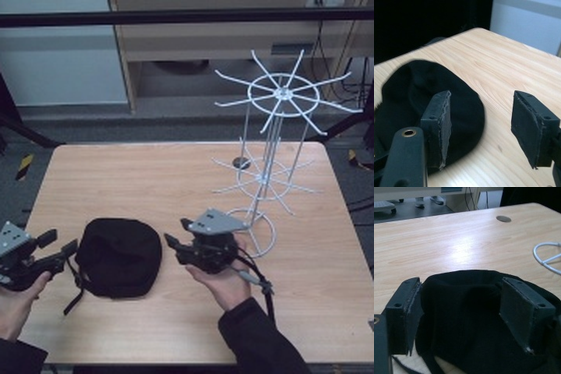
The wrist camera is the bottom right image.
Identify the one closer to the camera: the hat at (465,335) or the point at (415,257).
The hat at (465,335).
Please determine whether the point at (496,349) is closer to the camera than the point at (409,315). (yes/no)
No.
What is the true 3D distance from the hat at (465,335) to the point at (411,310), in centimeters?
15.3 centimetres.
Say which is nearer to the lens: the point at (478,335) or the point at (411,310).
The point at (411,310).
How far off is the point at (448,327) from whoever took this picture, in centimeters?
20.9 centimetres.
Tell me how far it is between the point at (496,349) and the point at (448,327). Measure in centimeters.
6.2 centimetres.
